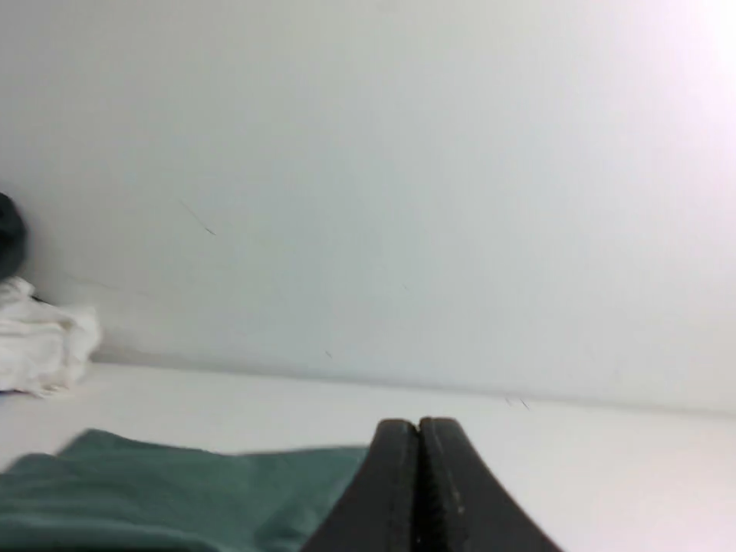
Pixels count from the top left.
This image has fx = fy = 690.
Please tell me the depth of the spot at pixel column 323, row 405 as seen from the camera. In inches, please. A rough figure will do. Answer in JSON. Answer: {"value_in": 32}
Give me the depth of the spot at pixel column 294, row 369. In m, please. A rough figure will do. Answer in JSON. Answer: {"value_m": 0.87}
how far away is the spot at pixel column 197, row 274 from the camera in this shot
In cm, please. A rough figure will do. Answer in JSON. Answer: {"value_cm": 86}
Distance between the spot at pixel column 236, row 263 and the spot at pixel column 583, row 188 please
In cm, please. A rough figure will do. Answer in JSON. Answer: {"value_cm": 41}
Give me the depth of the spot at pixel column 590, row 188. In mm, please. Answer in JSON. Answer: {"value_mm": 748}
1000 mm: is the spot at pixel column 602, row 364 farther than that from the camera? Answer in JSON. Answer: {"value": false}
